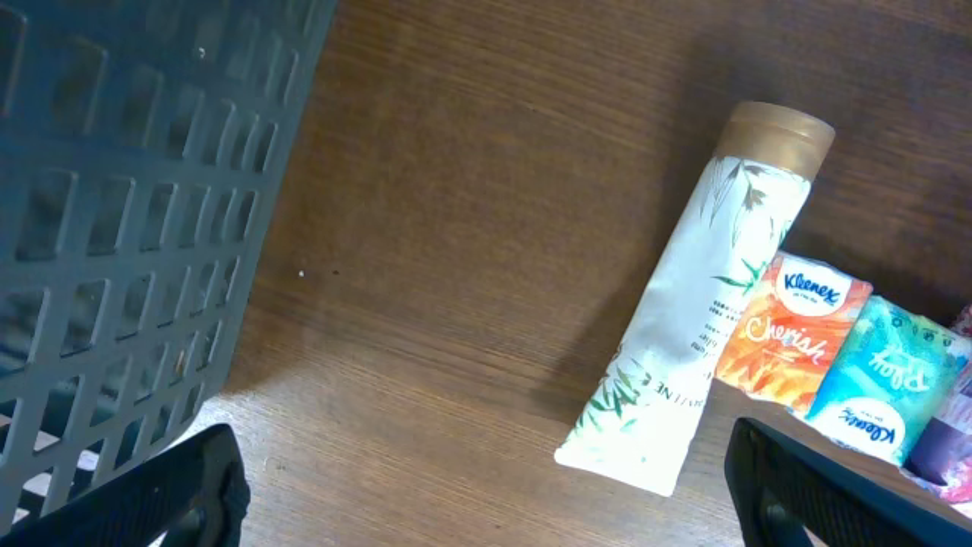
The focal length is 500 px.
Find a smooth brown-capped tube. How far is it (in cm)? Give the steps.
Position in the image: (775, 135)
Endpoints: (726, 124), (827, 151)
Apparent size = √((827 − 726)² + (151 − 124)²) = 105 px
Physical size ≈ 4.8 cm
Depth = focal length × physical size / apparent size = 500 × 4.8 / 105 = 22.9 cm
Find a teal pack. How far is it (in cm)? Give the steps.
Position in the image: (902, 357)
Endpoints: (853, 447), (924, 318)
Apparent size = √((924 − 853)² + (447 − 318)²) = 147 px
Physical size ≈ 7.4 cm
Depth = focal length × physical size / apparent size = 500 × 7.4 / 147 = 25.2 cm
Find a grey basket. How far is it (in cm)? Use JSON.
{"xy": [157, 85], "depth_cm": 16.3}
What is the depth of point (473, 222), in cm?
29.3
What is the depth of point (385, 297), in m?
0.30
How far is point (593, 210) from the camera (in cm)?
28.5
